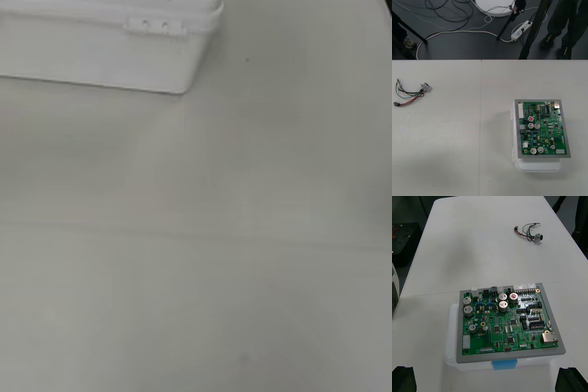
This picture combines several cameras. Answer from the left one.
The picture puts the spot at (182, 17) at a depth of four hundred seventy-nine millimetres.
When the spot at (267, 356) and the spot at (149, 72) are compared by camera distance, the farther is the spot at (149, 72).
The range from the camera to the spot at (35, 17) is four hundred sixty-six millimetres.
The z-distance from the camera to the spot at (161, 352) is four hundred forty-three millimetres.
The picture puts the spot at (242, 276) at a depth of four hundred eighty-eight millimetres.
